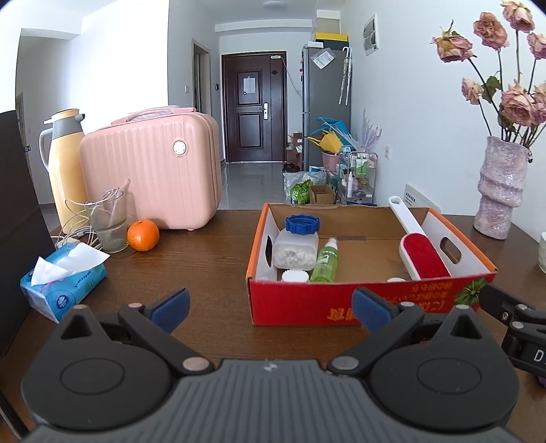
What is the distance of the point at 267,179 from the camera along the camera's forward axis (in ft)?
12.071

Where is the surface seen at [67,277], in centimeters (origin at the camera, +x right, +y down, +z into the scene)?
(-30.4, 7.5, 28.3)

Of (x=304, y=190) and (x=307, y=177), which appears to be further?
(x=307, y=177)

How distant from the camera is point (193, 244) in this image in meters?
0.469

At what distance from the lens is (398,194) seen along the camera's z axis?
1.568 m

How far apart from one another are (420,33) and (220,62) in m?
4.022

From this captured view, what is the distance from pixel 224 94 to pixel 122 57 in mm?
2409

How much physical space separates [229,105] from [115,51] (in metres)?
2.554

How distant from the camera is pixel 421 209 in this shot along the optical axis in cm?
44.2

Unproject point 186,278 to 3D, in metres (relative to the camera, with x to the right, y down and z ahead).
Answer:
(-0.132, 0.079, 0.375)

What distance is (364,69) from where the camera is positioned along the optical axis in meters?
2.013

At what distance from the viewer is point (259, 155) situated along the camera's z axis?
15.489 ft

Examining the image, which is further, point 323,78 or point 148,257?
point 323,78

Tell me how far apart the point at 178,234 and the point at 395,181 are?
155.2 centimetres

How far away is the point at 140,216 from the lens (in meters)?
0.490

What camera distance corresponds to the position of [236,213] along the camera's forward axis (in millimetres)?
599

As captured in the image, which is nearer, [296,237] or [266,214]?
[296,237]

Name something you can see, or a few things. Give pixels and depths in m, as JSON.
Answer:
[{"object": "table", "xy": [212, 252], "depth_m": 0.445}]
